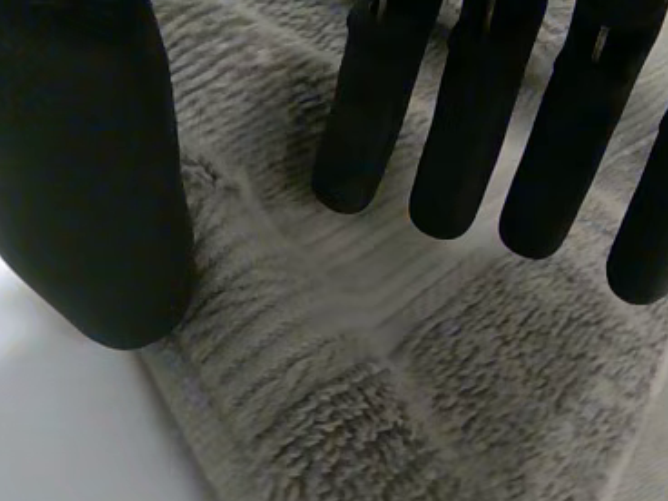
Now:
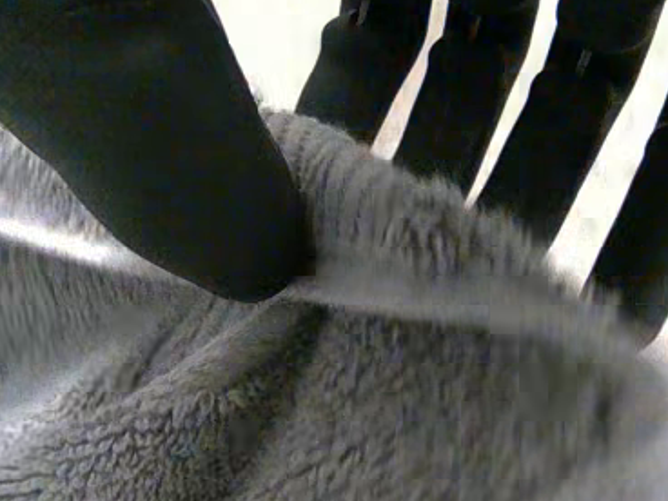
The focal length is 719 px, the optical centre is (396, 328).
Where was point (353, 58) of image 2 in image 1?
moved
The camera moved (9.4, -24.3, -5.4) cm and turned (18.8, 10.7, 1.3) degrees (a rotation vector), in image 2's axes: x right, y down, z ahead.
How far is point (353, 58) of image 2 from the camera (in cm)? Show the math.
In image 1: it moved, so can't triangulate
Estimated depth ≈ 13.3 cm
